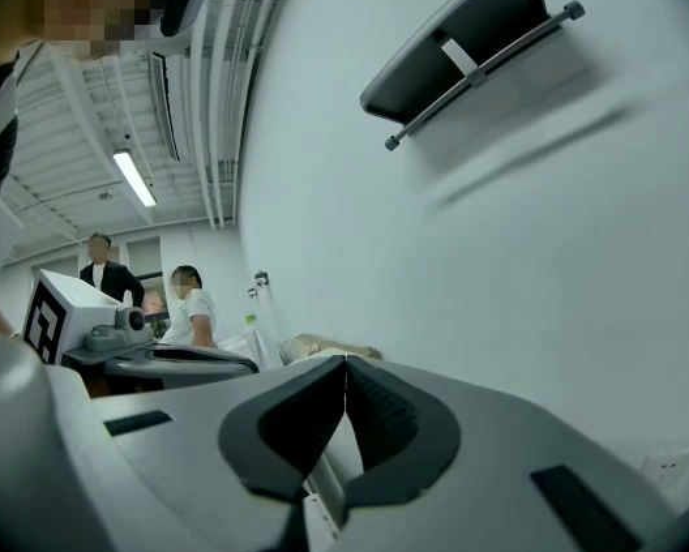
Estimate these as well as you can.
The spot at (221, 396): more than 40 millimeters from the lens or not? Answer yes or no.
yes
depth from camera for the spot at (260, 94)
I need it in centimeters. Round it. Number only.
97
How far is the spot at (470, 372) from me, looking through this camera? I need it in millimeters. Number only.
277
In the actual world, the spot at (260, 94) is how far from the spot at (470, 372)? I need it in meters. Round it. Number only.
1.77
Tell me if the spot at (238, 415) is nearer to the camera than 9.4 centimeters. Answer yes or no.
yes
